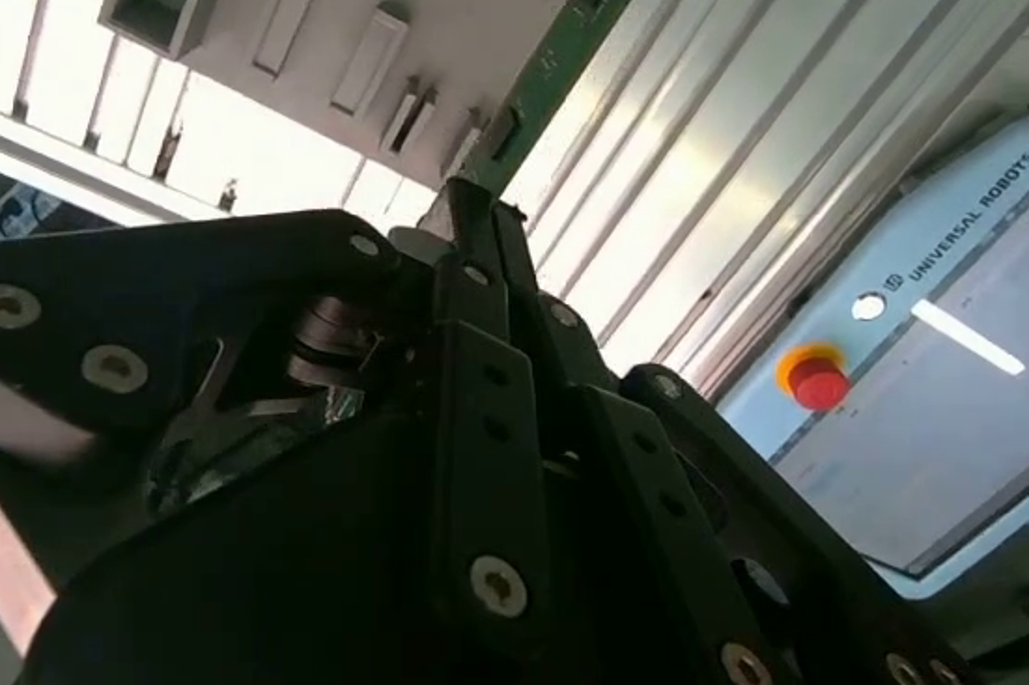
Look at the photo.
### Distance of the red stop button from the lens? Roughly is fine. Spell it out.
forty-one centimetres

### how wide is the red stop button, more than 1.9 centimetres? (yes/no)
yes

